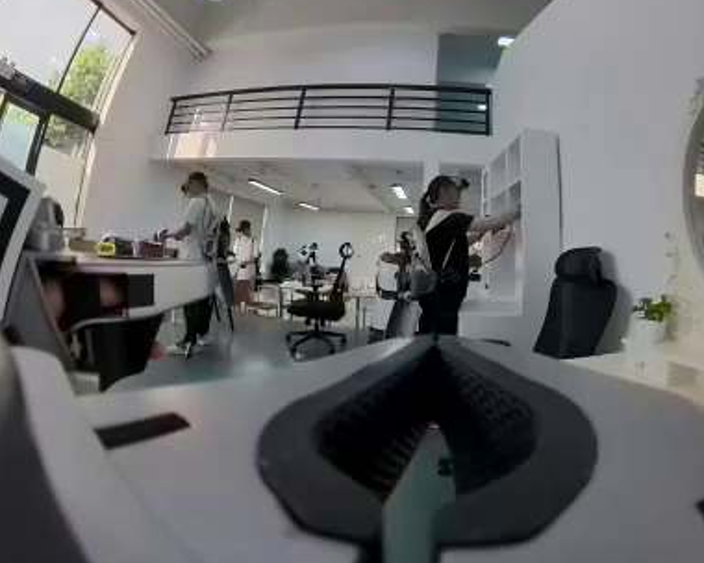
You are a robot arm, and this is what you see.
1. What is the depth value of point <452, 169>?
Roughly 3.33 m.
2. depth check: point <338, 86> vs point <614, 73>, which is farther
Point <338, 86>.
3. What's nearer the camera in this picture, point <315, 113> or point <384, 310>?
Point <384, 310>.
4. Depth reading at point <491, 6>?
Roughly 2.64 m.
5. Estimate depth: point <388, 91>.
Roughly 3.49 m.
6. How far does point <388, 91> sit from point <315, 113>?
Roughly 1.14 m.
